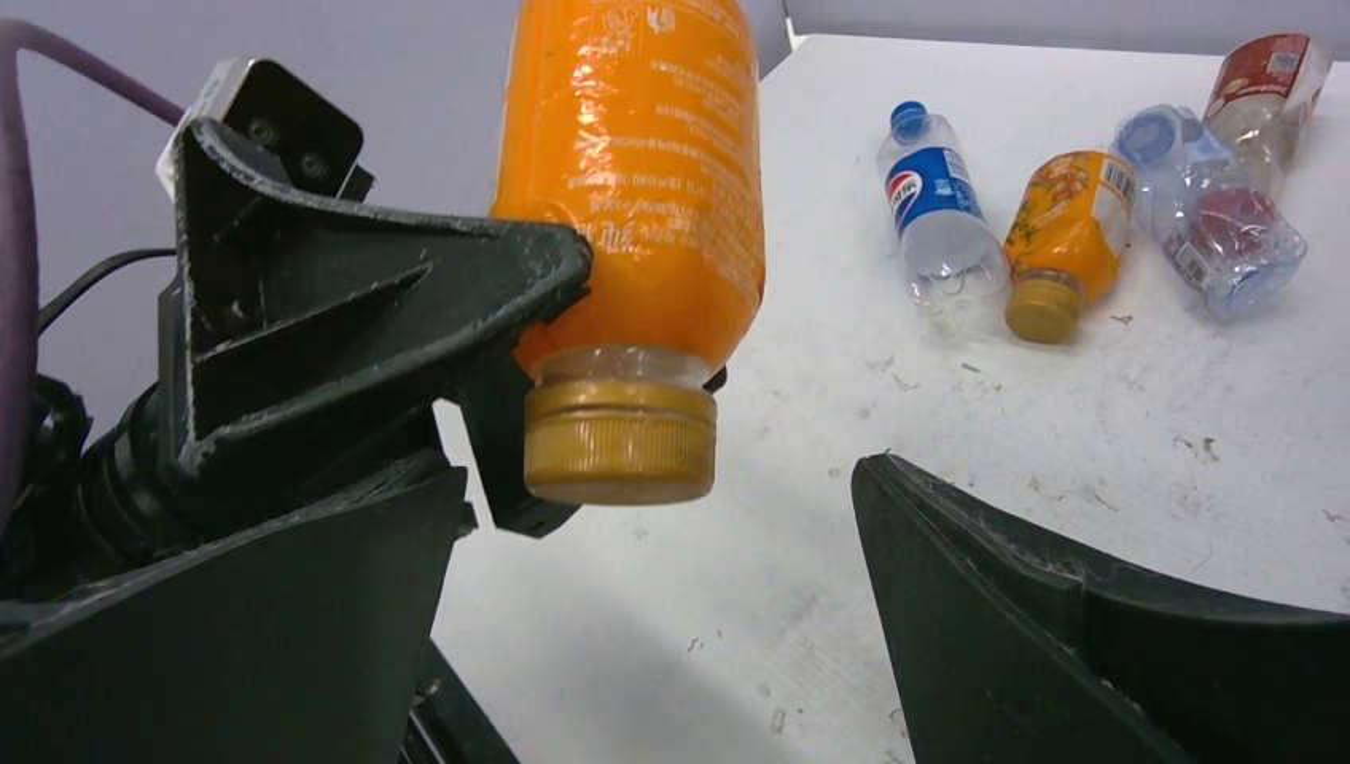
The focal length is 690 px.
If image x increased to the left instead, would the x of the gold cap at (621, 433) minus the x of the bottle at (1065, 239) be negative or positive?
positive
Which has fewer pixel columns between it and the image's right edge: the gold cap at (621, 433) or the bottle at (1065, 239)?
the bottle
Suppose a cable pulls the gold cap at (621, 433) and the bottle at (1065, 239) toward the lens at the same speed. Does the bottle at (1065, 239) arrive first?
no
